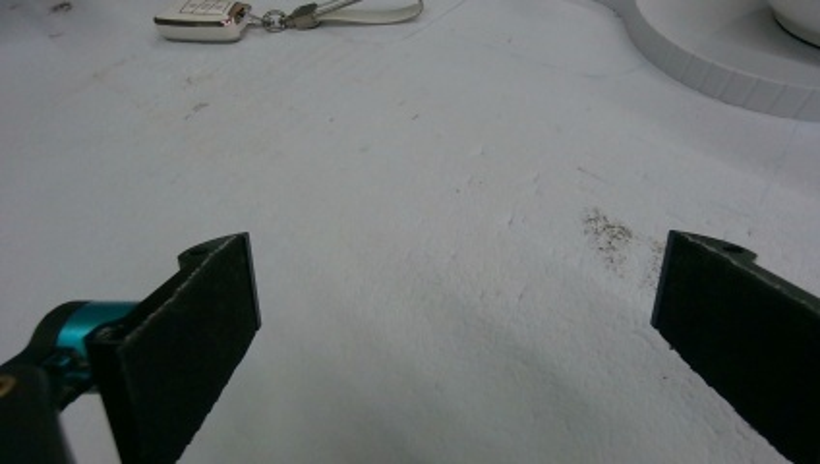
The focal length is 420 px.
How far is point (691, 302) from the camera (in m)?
0.084
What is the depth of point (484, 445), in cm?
12.1
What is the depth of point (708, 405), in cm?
12.2
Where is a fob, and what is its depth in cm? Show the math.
Location: (198, 20)
Edge pixels: (155, 21), (248, 21)
Apparent size = 248 - 155 = 93 px
Real size ≈ 6.3 cm
Distance from the camera = focal length · real size / apparent size = 420 · 6.3 / 93 = 28.5 cm
